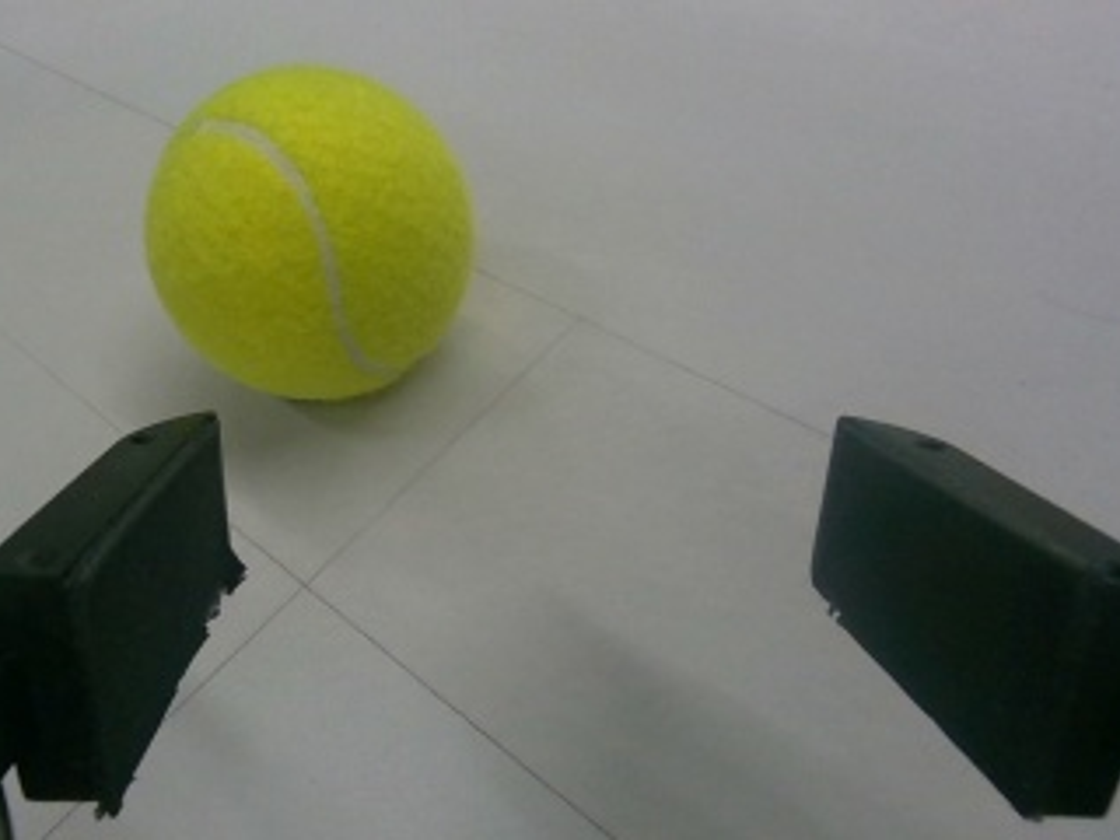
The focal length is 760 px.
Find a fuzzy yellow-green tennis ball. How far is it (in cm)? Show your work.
Pixel: (309, 208)
Edge pixels: (309, 68), (309, 397)
Size in pixels = 397 - 68 = 329 px
Real size ≈ 6.1 cm
Depth = focal length × real size / size in pixels = 760 × 6.1 / 329 = 14.1 cm
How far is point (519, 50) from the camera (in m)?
0.284
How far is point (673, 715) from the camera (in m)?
0.126
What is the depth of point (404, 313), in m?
0.143
